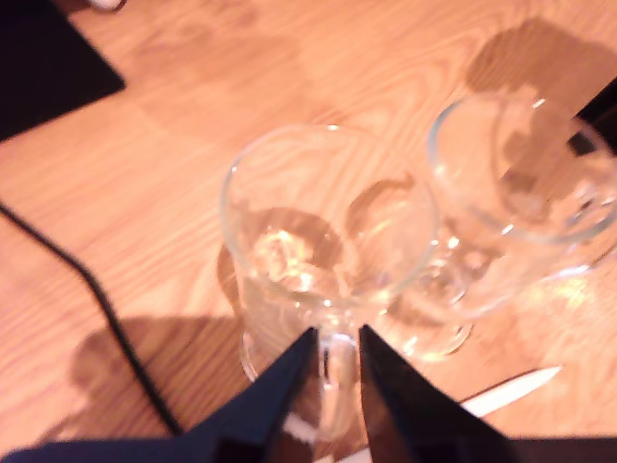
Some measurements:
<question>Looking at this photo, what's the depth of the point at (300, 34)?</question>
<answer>36.8 cm.</answer>
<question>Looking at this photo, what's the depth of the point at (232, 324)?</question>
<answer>23.8 cm.</answer>
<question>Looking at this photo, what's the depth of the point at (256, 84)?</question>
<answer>33.3 cm.</answer>
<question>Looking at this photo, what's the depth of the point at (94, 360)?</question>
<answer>22.3 cm.</answer>
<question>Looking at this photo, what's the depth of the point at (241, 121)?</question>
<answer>31.3 cm.</answer>
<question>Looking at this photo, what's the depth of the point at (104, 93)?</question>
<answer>30.9 cm.</answer>
